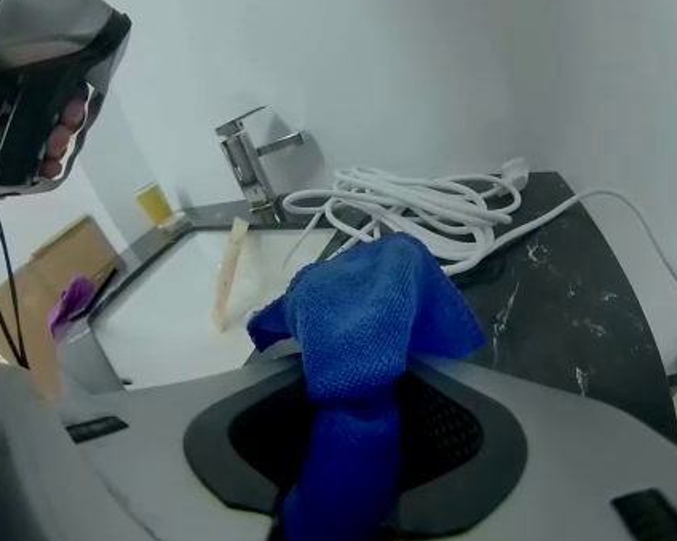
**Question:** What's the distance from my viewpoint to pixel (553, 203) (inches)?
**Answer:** 9.0

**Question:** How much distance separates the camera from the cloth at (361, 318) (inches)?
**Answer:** 3.6

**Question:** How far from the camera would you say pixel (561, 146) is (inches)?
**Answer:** 9.7

